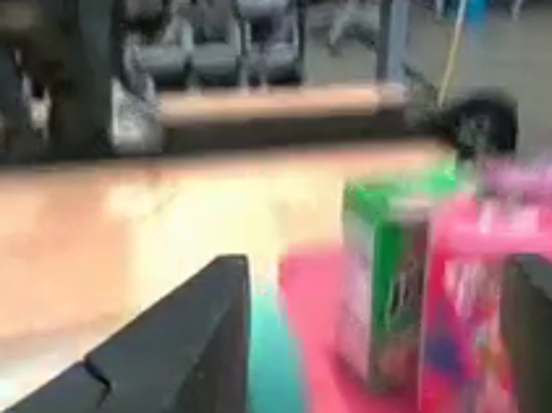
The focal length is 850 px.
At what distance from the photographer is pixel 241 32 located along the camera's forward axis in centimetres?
238.2

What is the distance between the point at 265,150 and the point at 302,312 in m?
0.364

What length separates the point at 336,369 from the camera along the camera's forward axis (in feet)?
1.738

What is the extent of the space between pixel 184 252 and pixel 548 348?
59.4cm

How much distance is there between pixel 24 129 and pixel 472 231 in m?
0.230

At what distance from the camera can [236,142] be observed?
0.861m

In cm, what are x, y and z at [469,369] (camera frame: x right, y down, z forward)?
(10.0, 8.4, 44.5)

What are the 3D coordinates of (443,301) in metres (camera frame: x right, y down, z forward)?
(0.085, 0.048, 0.433)

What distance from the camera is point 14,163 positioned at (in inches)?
32.59

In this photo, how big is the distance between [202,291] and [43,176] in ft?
2.467

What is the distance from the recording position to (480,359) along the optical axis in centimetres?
44.0

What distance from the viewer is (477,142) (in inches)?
34.42

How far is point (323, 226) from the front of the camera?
72.0cm

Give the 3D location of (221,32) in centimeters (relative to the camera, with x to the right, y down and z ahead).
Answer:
(-15.4, -49.7, 239.7)

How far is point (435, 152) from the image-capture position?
86.6 cm

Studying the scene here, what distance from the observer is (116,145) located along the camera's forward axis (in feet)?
2.808
